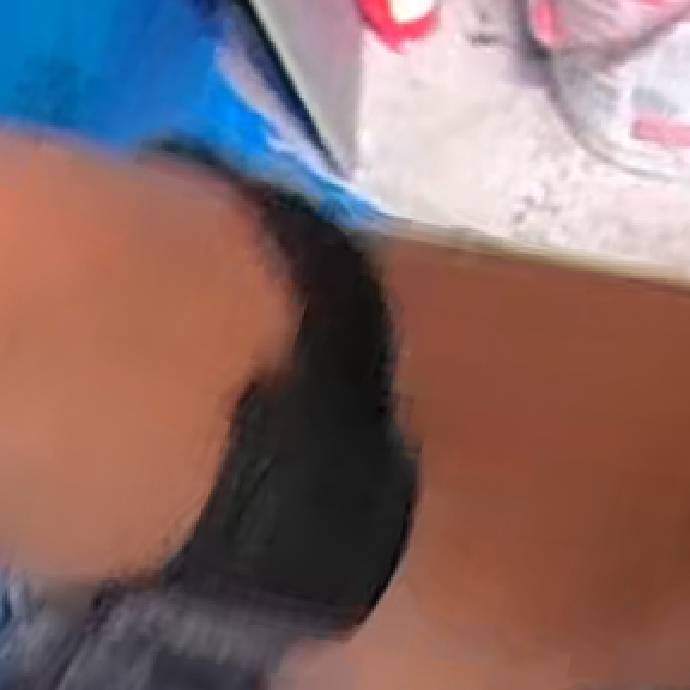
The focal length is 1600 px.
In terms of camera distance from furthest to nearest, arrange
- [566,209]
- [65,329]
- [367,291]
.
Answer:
[566,209] > [367,291] > [65,329]

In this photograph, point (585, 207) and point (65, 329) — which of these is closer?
point (65, 329)

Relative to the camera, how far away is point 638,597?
299mm

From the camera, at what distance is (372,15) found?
4.198ft

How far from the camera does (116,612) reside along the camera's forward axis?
240 millimetres

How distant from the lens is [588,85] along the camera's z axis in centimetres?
111.6

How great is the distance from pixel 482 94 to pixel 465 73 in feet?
0.07

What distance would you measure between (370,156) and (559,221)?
152 millimetres

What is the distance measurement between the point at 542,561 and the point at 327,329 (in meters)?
0.07

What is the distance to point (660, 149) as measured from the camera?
3.693 feet

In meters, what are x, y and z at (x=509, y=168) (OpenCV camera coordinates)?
(0.121, -0.130, 1.182)

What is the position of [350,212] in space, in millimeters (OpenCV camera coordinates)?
(5, -99, 1202)

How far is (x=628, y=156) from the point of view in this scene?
3.732ft

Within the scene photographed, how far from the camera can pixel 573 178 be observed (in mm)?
1145

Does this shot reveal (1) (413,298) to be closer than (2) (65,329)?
No

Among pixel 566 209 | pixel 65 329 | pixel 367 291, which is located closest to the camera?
pixel 65 329

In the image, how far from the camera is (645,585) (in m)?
0.30

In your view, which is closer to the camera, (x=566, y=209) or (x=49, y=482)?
(x=49, y=482)

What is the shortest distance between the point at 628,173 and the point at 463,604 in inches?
35.57

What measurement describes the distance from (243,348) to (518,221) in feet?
3.08

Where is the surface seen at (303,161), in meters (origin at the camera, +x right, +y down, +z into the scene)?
(-0.031, -0.135, 1.189)

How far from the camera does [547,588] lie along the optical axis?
286 mm
